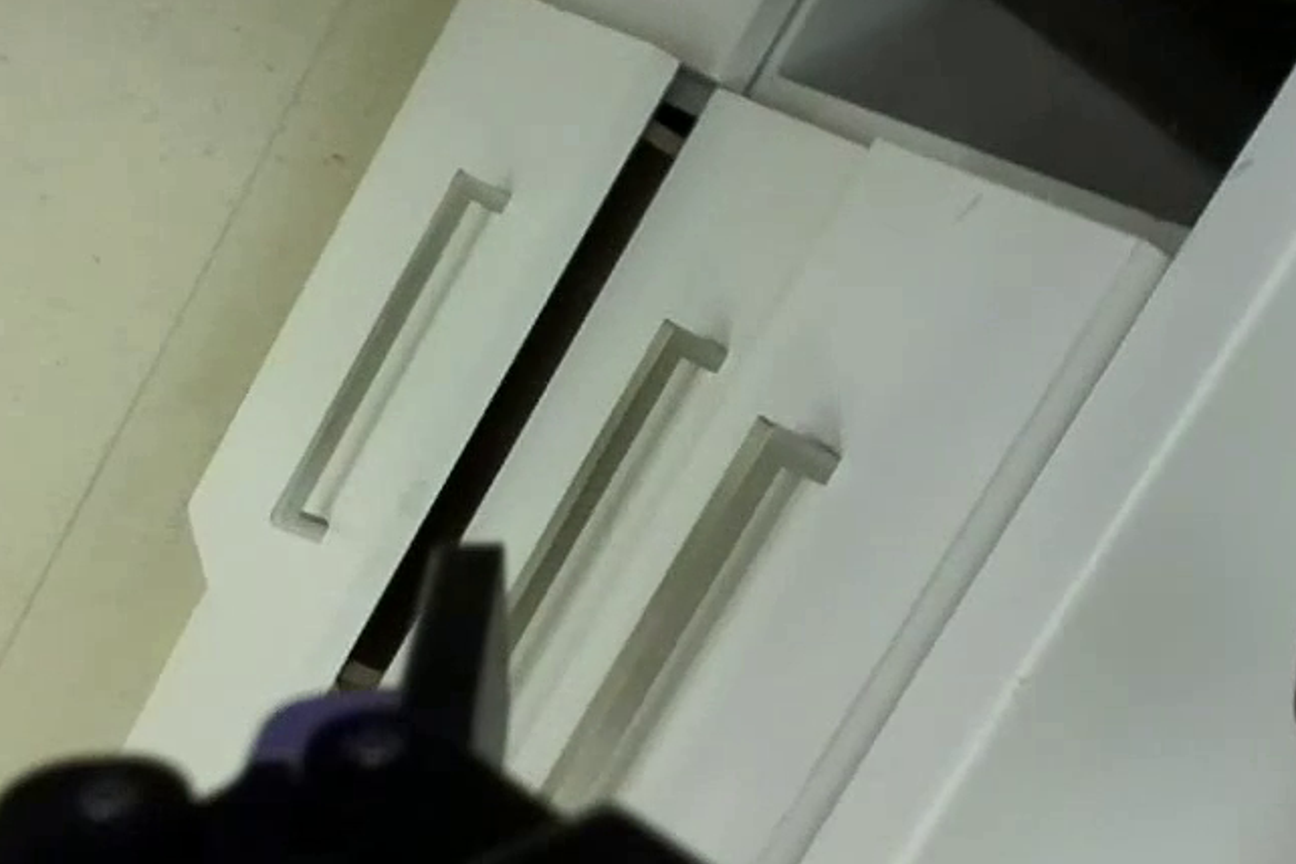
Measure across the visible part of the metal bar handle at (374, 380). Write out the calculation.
Real size ≈ 26.0 cm
Opposite edges: (292, 531), (483, 182)
Size in the image = sqrt((483 - 292)^2 + (531 - 182)^2) = 398 px
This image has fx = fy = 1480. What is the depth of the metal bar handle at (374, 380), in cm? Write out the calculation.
Distance from the camera = focal length * real size / size in the image = 1480 * 26.0 / 398 = 96.7 cm
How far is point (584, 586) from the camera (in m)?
0.687
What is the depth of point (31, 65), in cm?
120.0
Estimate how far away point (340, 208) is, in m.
1.330
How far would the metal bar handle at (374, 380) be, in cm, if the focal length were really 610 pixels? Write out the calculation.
Distance from the camera = focal length * real size / size in the image = 610 * 26.0 / 398 = 39.8 cm
